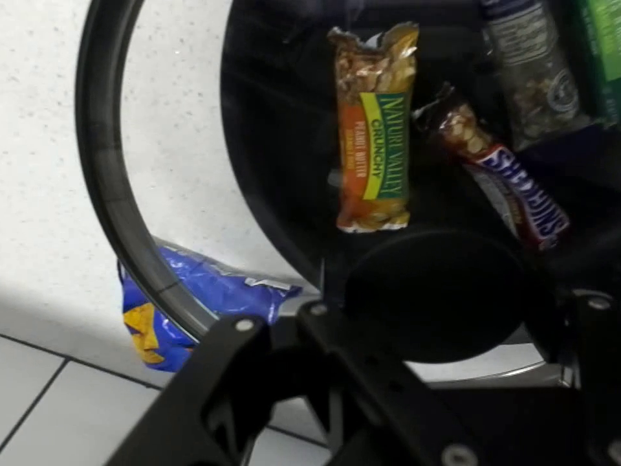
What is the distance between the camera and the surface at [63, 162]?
That's 0.35m.

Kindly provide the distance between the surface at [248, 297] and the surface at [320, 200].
Straight line: 0.10m.

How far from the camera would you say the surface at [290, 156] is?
That's 0.28m.

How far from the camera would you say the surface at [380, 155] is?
It's roughly 0.27m from the lens.

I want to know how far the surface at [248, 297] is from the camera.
Roughly 0.35m from the viewpoint.

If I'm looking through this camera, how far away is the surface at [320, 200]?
I'd estimate 0.30m.

